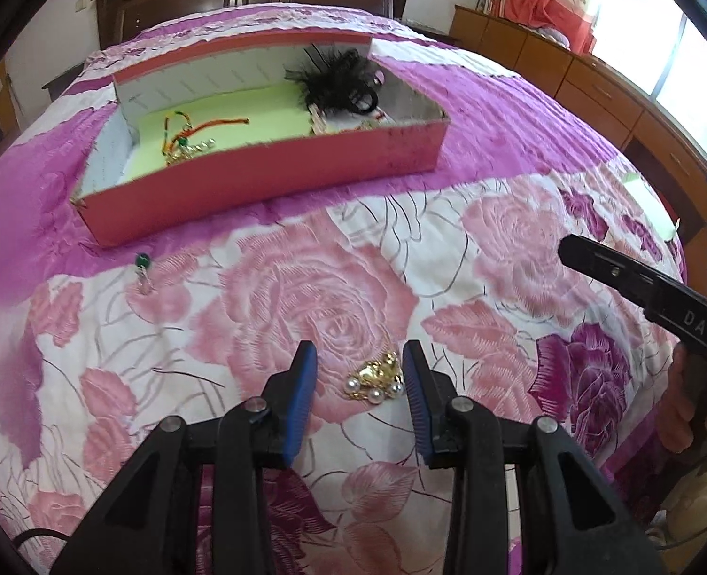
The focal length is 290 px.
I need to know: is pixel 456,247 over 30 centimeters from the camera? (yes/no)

No

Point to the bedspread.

502,135

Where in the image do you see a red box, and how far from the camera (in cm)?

268,187, 17.1 centimeters

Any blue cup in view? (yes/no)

No

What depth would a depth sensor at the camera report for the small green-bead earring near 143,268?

14.1 centimeters

